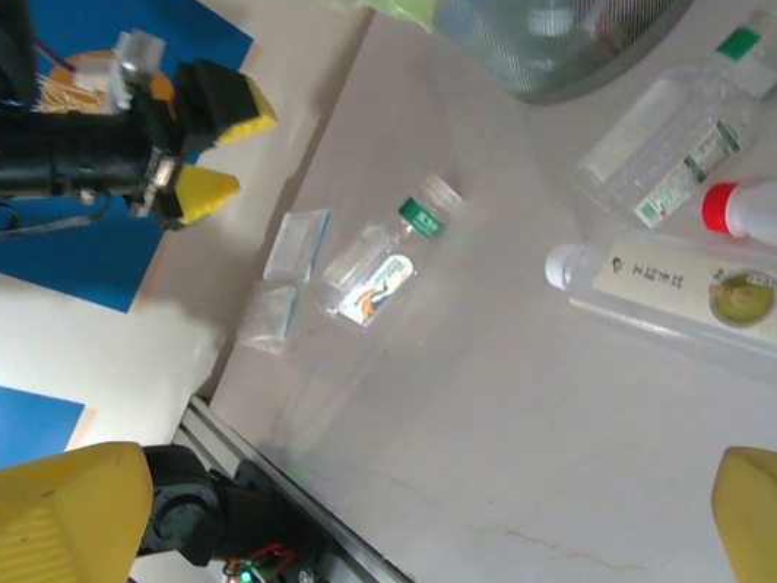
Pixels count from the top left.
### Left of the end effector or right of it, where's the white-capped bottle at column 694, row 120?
Right

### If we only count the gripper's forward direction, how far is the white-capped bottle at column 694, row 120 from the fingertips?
0.271 metres

